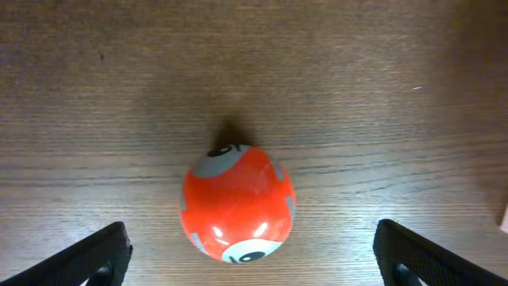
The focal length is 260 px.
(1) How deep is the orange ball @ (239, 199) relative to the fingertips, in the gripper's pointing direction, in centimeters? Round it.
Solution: Roughly 2 centimeters ahead of the tips.
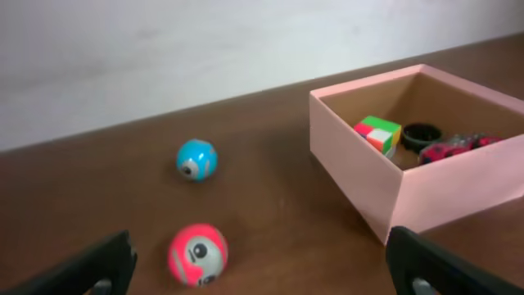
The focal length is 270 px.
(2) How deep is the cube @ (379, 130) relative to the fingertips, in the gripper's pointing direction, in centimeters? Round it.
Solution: Roughly 27 centimeters ahead of the tips.
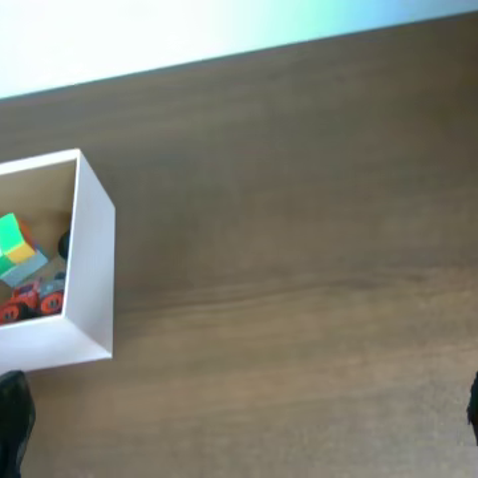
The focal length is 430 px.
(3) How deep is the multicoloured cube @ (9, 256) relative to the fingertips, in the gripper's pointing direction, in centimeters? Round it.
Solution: Roughly 33 centimeters ahead of the tips.
